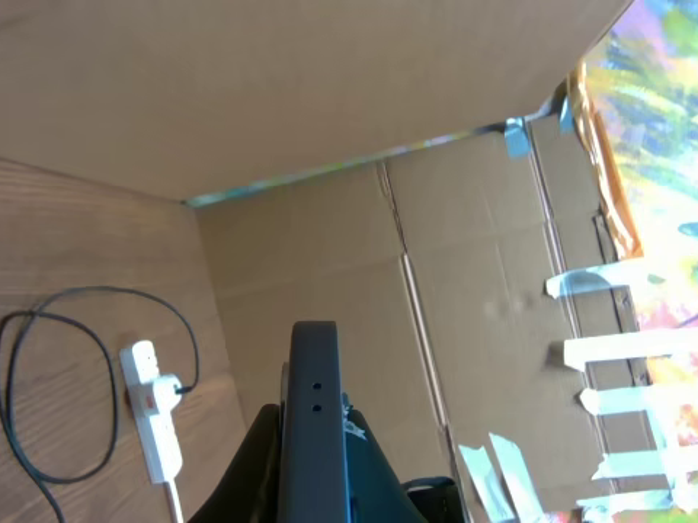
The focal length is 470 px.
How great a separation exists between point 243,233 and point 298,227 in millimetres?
128

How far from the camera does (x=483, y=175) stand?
3.327ft

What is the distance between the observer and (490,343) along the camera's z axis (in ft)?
3.325

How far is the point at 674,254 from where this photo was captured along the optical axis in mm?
981

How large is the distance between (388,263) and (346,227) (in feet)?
0.398

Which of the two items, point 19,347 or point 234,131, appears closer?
point 19,347

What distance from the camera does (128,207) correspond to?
792 millimetres

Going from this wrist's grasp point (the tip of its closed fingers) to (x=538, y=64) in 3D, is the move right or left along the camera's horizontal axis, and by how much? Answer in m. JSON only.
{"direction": "right", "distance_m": 0.280}

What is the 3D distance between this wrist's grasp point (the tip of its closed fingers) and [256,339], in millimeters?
1000

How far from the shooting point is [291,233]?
3.453 ft

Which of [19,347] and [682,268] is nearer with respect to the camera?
[19,347]

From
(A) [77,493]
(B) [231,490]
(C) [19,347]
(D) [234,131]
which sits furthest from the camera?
(D) [234,131]

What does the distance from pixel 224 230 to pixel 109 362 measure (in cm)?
47.9

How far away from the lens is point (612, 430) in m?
0.991

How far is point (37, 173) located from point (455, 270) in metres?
0.778

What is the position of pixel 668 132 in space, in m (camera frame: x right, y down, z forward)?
(0.637, -0.258, 0.979)

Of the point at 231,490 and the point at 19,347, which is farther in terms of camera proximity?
the point at 19,347

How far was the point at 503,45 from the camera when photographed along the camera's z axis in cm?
59.6

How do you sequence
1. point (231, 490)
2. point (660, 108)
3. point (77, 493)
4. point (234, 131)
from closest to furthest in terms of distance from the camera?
point (231, 490) → point (77, 493) → point (234, 131) → point (660, 108)

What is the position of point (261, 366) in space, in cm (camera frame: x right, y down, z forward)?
(-20.1, 23.9, 106.3)

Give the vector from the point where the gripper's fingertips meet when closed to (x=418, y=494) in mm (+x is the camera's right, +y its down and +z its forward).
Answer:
(51, 115, 209)

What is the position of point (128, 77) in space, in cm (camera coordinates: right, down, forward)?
(-21.2, -17.7, 44.1)

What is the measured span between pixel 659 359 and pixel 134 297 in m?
1.011

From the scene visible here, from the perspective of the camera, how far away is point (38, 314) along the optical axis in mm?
533

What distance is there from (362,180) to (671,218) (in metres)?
0.625

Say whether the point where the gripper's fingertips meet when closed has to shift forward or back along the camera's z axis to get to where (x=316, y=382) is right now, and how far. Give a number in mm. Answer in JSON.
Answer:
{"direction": "back", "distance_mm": 30}

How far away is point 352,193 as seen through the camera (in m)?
1.040
